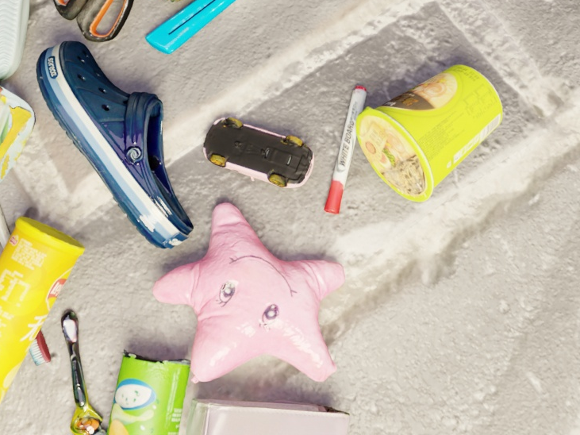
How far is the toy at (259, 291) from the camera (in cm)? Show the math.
Edges: (153, 285), (342, 284)
Actual span across the line of sight ≈ 18.6 cm
Span in the image = sqrt((342 - 153)^2 + (285 - 284)^2) = 189 px
Focal length ≈ 730 px
Depth = focal length * actual span / span in the image = 730 * 18.6 / 189 = 71.8 cm
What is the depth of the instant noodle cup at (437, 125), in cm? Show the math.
Edges: (481, 73), (379, 177)
Actual span across the line of sight ≈ 15.2 cm
Span in the image = sqrt((481 - 379)^2 + (177 - 73)^2) = 146 px
Depth = focal length * actual span / span in the image = 730 * 15.2 / 146 = 76.0 cm
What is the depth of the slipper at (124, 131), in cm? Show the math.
Edges: (55, 45), (192, 231)
Actual span across the line of sight ≈ 23.7 cm
Span in the image = sqrt((192 - 55)^2 + (231 - 45)^2) = 231 px
Depth = focal length * actual span / span in the image = 730 * 23.7 / 231 = 74.9 cm
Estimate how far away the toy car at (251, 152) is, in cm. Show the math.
Edges: (205, 137), (312, 169)
Actual span across the line of sight ≈ 12.1 cm
Span in the image = sqrt((312 - 205)^2 + (169 - 137)^2) = 112 px
Depth = focal length * actual span / span in the image = 730 * 12.1 / 112 = 78.9 cm
